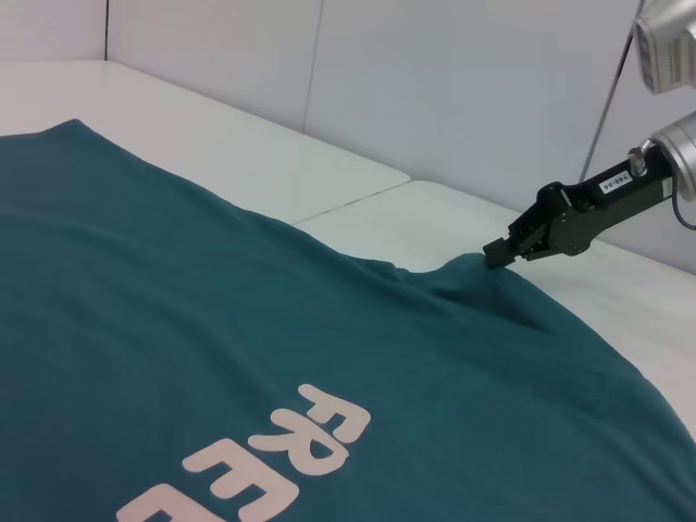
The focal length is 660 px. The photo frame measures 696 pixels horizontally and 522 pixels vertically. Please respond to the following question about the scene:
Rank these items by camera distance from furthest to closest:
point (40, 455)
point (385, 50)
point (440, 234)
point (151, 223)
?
point (385, 50)
point (440, 234)
point (151, 223)
point (40, 455)

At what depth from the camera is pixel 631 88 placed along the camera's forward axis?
0.72 meters

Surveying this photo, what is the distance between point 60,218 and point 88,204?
36mm

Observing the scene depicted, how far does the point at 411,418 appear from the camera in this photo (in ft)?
1.27

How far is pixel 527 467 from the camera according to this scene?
0.37 metres

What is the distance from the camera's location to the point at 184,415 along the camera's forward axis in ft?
1.16

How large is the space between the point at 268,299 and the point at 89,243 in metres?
0.15

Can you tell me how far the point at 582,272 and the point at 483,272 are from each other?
173 mm

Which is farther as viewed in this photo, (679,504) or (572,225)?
(572,225)

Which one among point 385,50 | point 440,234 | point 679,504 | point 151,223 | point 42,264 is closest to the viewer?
point 679,504

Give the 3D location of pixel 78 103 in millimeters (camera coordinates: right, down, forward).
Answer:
(-332, -205, 847)

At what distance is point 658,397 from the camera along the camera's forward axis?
17.45 inches

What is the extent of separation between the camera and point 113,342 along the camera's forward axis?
0.40m

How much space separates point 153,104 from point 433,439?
70.4 cm

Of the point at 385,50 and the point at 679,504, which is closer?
the point at 679,504

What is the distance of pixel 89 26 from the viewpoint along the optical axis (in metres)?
1.05

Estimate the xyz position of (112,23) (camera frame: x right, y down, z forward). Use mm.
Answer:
(-367, -388, 1073)

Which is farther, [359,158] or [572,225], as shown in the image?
[359,158]

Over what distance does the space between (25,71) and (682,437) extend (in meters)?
0.92

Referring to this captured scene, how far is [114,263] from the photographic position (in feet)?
1.60

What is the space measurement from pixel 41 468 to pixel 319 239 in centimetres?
35.1

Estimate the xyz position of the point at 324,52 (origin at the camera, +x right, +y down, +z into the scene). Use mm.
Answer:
(-23, -287, 898)

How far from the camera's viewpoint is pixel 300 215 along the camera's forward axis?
25.93 inches
